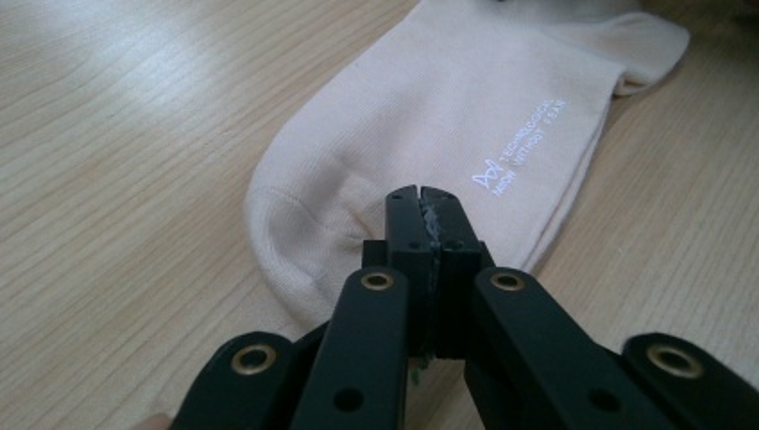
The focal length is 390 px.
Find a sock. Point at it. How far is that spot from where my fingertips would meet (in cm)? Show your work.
Where the fingertips would meet: pixel (412, 241), depth ≈ 11.4 cm
Sock: pixel (462, 111), depth ≈ 13.5 cm
Forward = object depth − fingertip depth = 13.5 − 11.4 = 2.1 cm
Right of the fingertips ≈ 1.9 cm
Down from the fingertips ≈ -4.3 cm
Straight-line distance = √(forward² + right² + down²) = √(2.1² + 1.9² + (-4.3)²) = 5.1 cm
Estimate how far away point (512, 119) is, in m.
0.134
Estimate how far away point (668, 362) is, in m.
0.055
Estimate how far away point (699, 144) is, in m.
0.137
